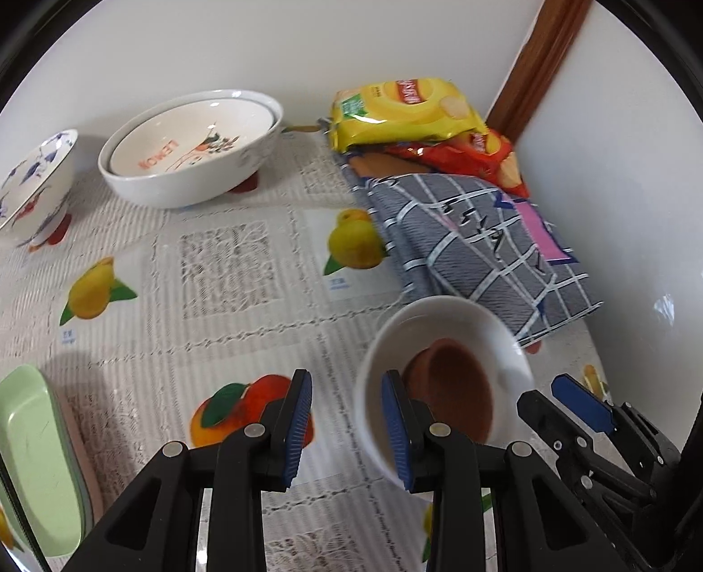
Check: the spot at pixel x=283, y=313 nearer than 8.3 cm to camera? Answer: no
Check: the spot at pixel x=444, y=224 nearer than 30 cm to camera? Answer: yes
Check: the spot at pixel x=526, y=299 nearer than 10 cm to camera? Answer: no
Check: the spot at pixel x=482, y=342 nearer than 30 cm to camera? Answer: yes
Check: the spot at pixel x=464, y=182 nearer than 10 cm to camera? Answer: no
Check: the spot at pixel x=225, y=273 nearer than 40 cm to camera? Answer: yes
